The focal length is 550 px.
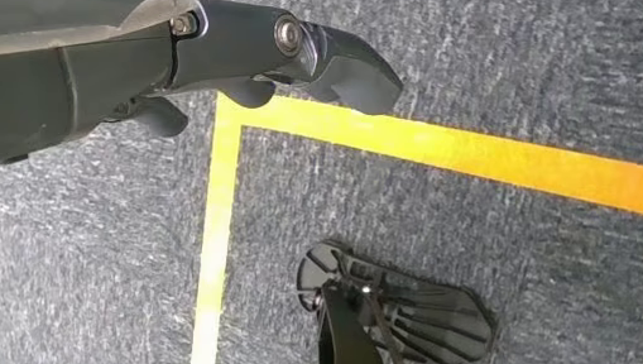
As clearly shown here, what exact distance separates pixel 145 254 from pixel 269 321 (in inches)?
9.56

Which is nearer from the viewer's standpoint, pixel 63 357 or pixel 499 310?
pixel 499 310

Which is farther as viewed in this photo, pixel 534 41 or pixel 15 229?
pixel 15 229

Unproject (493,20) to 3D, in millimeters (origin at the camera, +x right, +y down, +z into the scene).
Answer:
(186, -177, 651)

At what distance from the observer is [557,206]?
0.646 m

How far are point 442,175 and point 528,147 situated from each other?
9.7 centimetres

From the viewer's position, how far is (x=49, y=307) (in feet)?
3.172

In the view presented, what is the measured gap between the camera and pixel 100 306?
91.7 centimetres

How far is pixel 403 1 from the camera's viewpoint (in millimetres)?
683

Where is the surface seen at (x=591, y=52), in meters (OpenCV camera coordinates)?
(0.276, -0.132, 0.621)

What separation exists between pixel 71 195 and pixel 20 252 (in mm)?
193

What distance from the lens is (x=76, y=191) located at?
0.908 metres

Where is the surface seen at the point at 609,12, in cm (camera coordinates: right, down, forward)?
(28.8, -17.1, 61.3)

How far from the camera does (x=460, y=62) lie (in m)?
0.667

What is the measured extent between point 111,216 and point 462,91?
0.581m

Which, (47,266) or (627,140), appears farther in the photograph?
(47,266)

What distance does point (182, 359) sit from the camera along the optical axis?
2.847 feet

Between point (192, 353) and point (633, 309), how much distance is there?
0.610 meters

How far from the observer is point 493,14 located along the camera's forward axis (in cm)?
65.1

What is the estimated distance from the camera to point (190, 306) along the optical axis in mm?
849

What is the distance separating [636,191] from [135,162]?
66.9cm
